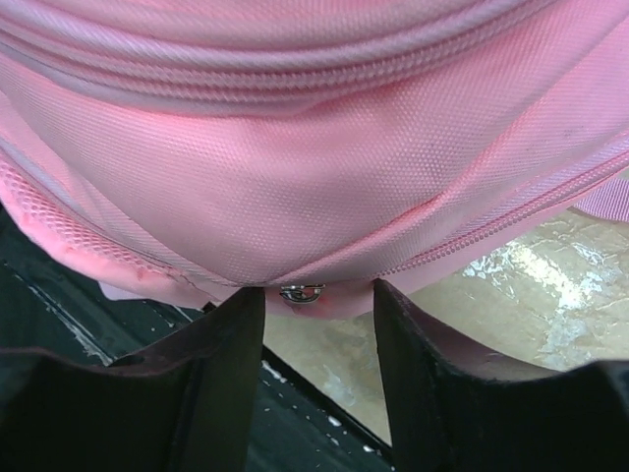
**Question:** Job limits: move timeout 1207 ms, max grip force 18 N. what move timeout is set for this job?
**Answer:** The move timeout is set to 1207 ms.

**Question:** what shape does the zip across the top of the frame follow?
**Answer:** A shallow curve.

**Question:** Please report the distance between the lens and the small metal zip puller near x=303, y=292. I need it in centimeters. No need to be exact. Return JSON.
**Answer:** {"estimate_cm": 13}

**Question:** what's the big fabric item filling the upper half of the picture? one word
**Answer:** Bag

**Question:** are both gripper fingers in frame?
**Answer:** Yes, both are visible.

